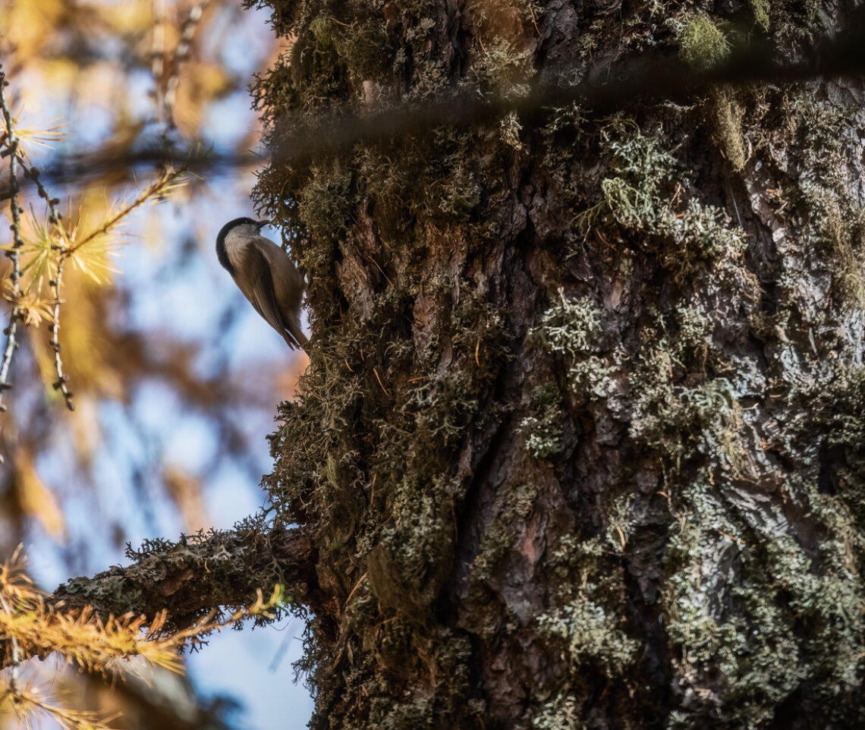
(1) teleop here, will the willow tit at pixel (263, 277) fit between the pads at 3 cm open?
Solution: Nope.
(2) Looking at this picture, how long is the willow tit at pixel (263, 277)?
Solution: Roughly 11.0 cm.
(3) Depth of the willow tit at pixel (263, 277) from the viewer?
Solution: Roughly 80.4 cm.
